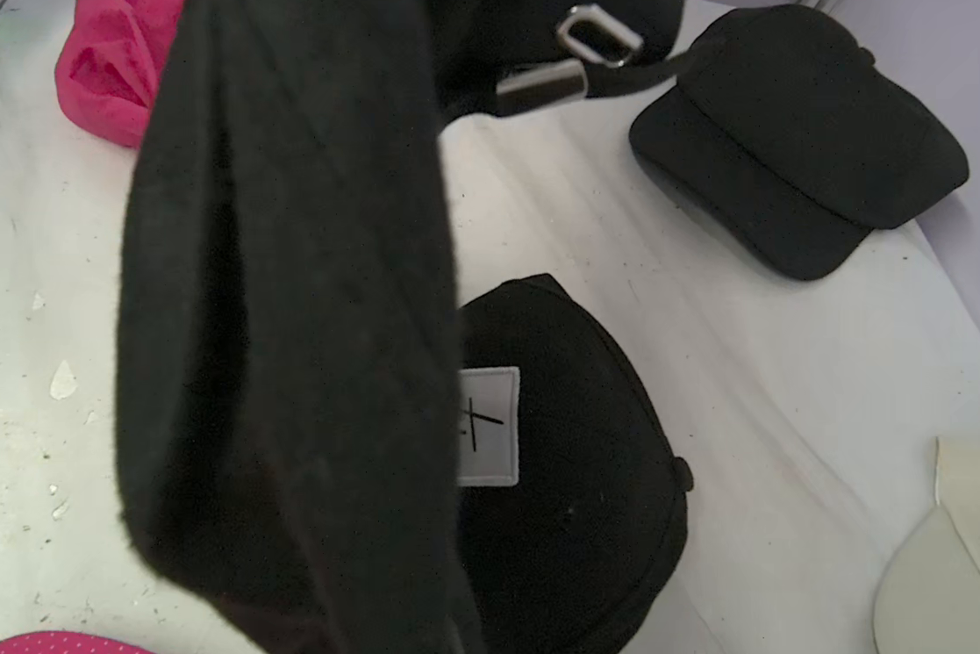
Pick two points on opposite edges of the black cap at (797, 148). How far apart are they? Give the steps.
Actual span ≈ 16.3 cm
Edge pixels: (730, 229), (873, 60)
Span in pixels = √((873 - 730)² + (229 - 60)²) = 221 px
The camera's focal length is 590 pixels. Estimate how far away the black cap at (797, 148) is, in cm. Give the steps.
Distance = focal length · actual span / span in pixels = 590 · 16.3 / 221 = 43.5 cm
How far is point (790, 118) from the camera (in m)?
0.426
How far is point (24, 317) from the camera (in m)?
0.292
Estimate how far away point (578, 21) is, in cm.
12.6
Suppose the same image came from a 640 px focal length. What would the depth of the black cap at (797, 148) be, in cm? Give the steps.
Distance = focal length · actual span / span in pixels = 640 · 16.3 / 221 = 47.2 cm
